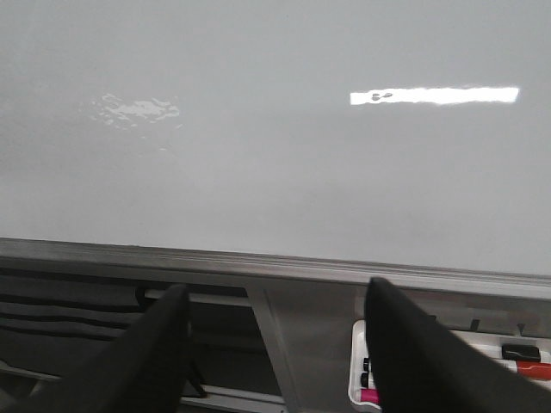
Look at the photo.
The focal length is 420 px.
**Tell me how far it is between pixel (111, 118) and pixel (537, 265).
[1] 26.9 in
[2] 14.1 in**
[2] 14.1 in

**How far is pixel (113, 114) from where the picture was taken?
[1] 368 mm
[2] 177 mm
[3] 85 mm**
[1] 368 mm

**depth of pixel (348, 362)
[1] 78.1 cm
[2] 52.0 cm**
[2] 52.0 cm

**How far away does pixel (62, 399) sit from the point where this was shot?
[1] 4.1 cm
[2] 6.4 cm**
[2] 6.4 cm

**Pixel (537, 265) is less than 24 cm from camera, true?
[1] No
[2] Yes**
[1] No

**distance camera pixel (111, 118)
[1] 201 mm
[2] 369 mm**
[2] 369 mm

